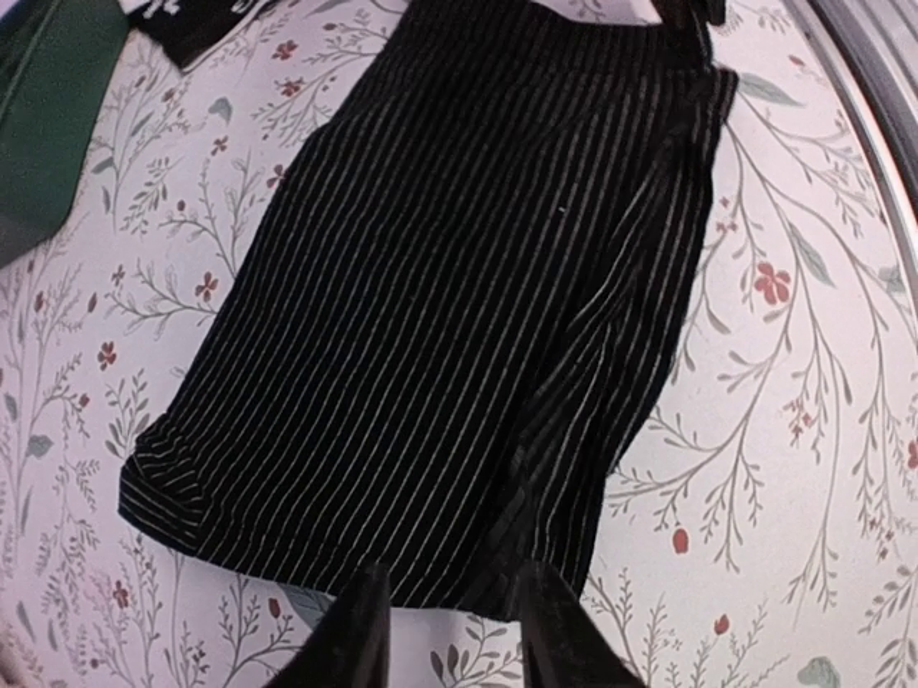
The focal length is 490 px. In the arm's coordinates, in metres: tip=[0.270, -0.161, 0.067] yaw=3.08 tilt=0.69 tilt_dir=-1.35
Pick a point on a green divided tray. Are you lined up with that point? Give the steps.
Green divided tray: pixel (78, 43)
Where the gripper would land, going straight down: (496, 535)
Offset right in the picture ≈ -0.296 m
Offset up in the picture ≈ 0.298 m
Picture right, in the arm's axes = (cos(yaw), sin(yaw)) = (cos(3.08), sin(3.08)) = (-0.998, 0.062)
Picture up, in the arm's axes = (-sin(yaw), cos(yaw)) = (-0.062, -0.998)
Move = offset right * picture right + offset up * picture up = -0.296 * (-0.998, 0.062) + 0.298 * (-0.062, -0.998) = (0.277, -0.316) m
Target = tip + move = (0.270, -0.161) + (0.277, -0.316) = (0.547, -0.477) m
Distance to move = sqrt(0.277^2 + (-0.316)^2) = 0.420 m
Lined up (within 0.02 m)? 0.420 >= 0.02, so no
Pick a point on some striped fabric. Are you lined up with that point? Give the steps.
Striped fabric: pixel (435, 357)
Where the gripper would land, going straight down: (496, 535)
Offset right in the picture ≈ -0.022 m
Offset up in the picture ≈ 0.060 m
Picture right, in the arm's axes = (cos(yaw), sin(yaw)) = (cos(3.08), sin(3.08)) = (-0.998, 0.062)
Picture up, in the arm's axes = (-sin(yaw), cos(yaw)) = (-0.062, -0.998)
Move = offset right * picture right + offset up * picture up = -0.022 * (-0.998, 0.062) + 0.060 * (-0.062, -0.998) = (0.018, -0.061) m
Target = tip + move = (0.270, -0.161) + (0.018, -0.061) = (0.288, -0.222) m
Distance to move = sqrt(0.018^2 + (-0.061)^2) = 0.064 m
Lined up (within 0.02 m)? 0.064 >= 0.02, so no
